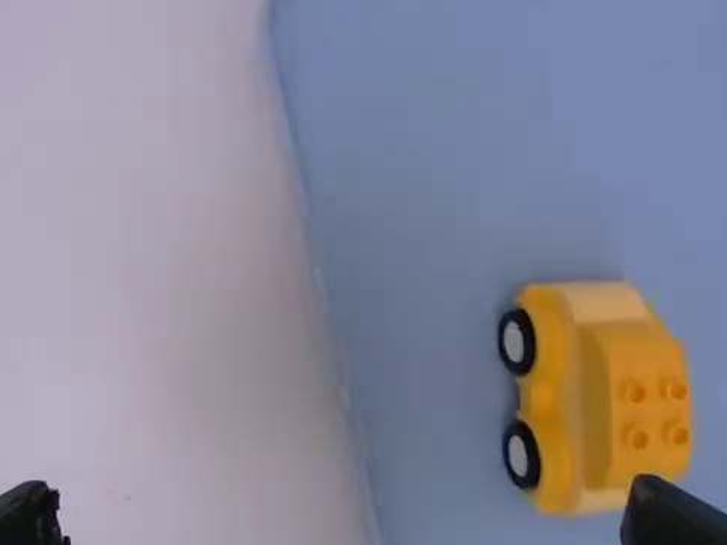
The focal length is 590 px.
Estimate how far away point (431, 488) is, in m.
0.257
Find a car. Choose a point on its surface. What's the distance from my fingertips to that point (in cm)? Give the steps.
Where the fingertips would meet: at (341, 512), depth ~ 9.5 cm
Car: at (601, 396), depth ~ 21.4 cm
Forward = object depth - fingertip depth = 21.4 - 9.5 = 11.9 cm
Right of the fingertips ~ 9.5 cm
Down from the fingertips ~ 0.2 cm
Straight-line distance = sqrt(forward**2 + right**2 + down**2) = sqrt(11.9**2 + 9.5**2 + 0.2**2) = 15.2 cm
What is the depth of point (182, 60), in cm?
24.5
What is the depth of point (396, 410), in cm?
25.5
